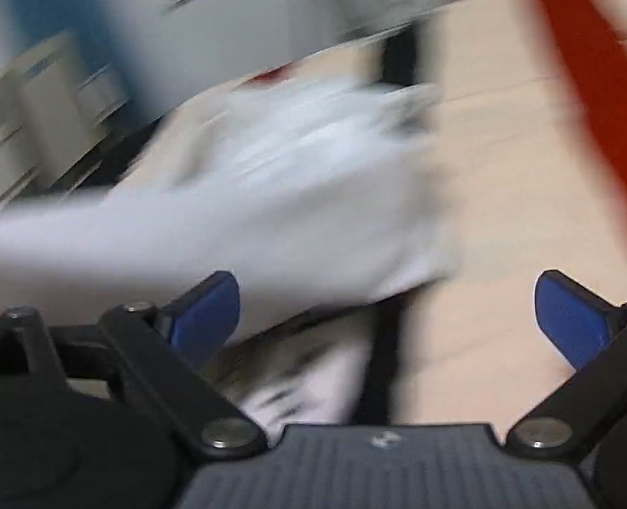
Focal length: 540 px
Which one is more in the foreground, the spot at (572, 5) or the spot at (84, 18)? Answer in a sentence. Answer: Depth-wise, of the spot at (572, 5) and the spot at (84, 18), the nearer is the spot at (572, 5).
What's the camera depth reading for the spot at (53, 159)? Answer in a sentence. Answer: By my estimate, the spot at (53, 159) is 1.56 metres from the camera.
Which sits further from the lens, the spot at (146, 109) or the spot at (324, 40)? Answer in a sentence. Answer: Of the pair the spot at (324, 40) and the spot at (146, 109), the one farther out is the spot at (146, 109).
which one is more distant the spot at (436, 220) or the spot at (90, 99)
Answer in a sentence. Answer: Seen from the camera, of the spot at (436, 220) and the spot at (90, 99) the further one is the spot at (90, 99).
